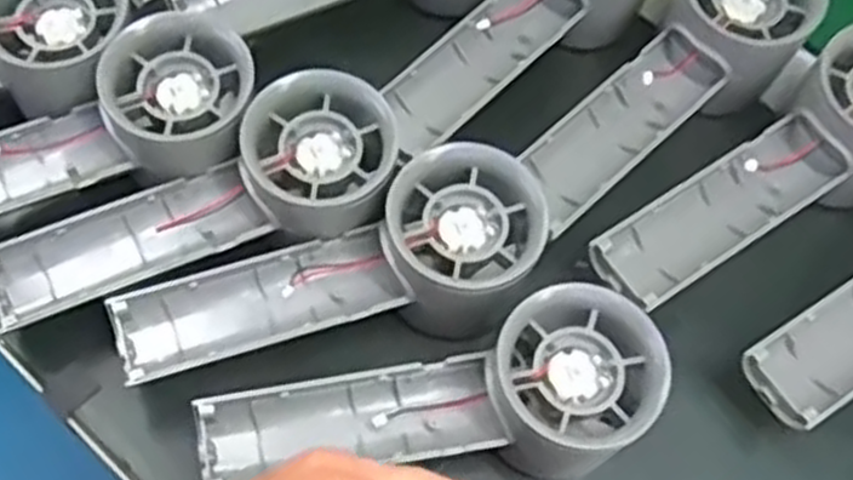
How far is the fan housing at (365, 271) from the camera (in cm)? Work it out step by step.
Endpoints: (111, 307), (547, 201)
Actual size: about 16.1 cm
Apparent size = sqrt((547 - 111)^2 + (307 - 201)^2) = 449 px
Focal length: about 960 px
Distance from the camera = focal length * actual size / apparent size = 960 * 16.1 / 449 = 34.4 cm
